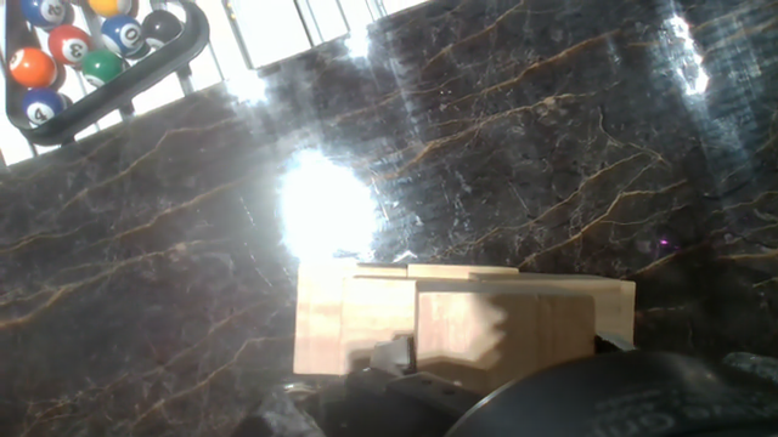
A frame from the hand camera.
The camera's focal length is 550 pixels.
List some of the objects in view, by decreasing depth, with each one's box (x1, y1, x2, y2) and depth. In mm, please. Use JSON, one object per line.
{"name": "black billiard ball rack", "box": [5, 0, 209, 146], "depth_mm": 361}
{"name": "billiard ball", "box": [142, 10, 182, 50], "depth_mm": 352}
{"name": "billiard ball", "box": [49, 24, 91, 66], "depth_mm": 350}
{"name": "billiard ball", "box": [81, 50, 125, 87], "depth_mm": 350}
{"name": "billiard ball", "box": [9, 47, 57, 87], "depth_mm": 349}
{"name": "billiard ball", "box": [23, 89, 67, 125], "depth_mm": 349}
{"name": "billiard ball", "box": [101, 15, 143, 56], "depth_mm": 348}

